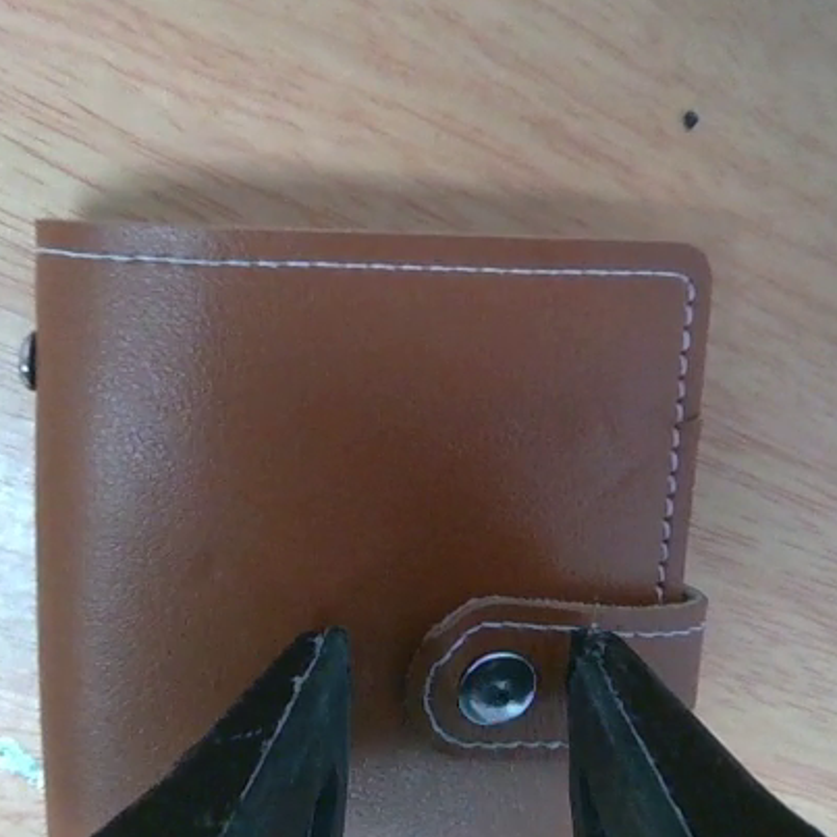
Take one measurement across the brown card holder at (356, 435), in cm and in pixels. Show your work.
Real size ≈ 7.6 cm
Edges: (36, 552), (684, 560)
Apparent size = √((684 − 36)² + (560 − 552)²) = 648 px
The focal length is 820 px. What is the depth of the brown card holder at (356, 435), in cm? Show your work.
Depth = focal length × real size / apparent size = 820 × 7.6 / 648 = 9.6 cm
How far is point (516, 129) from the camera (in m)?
0.103
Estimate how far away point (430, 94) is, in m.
0.101
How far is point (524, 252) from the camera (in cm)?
9.2
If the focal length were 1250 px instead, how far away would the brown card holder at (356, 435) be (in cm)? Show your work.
Depth = focal length × real size / apparent size = 1250 × 7.6 / 648 = 14.7 cm
